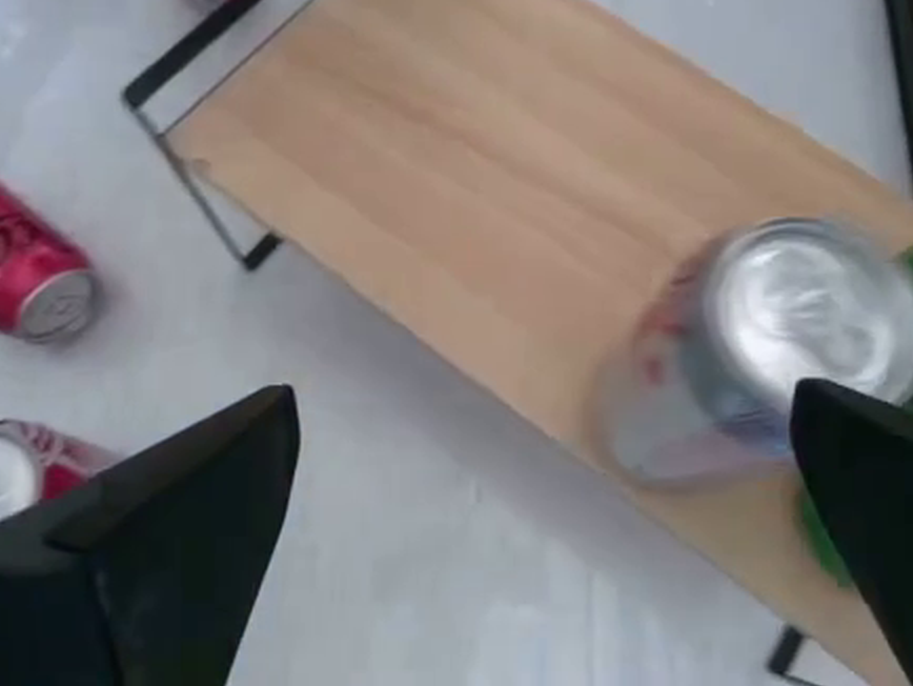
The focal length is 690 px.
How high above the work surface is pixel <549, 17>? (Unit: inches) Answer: Its height is 5.8 inches.
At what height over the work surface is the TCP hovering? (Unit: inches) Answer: The tips are 12.4 inches up.
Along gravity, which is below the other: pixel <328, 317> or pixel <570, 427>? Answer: Pixel <328, 317> is lower.
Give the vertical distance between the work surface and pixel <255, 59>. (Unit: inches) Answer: It's 5.9 inches up.
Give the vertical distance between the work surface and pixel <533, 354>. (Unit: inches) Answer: It's 5.8 inches up.
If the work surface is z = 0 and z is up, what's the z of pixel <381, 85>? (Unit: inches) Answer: It's 5.8 inches up.
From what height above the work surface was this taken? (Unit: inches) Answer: It's 16.7 inches up.
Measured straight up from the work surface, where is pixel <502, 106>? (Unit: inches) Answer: Its height is 5.8 inches.
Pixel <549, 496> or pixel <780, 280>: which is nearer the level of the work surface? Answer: Pixel <549, 496> is lower.
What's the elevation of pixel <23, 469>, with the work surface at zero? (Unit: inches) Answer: It's 4.8 inches up.
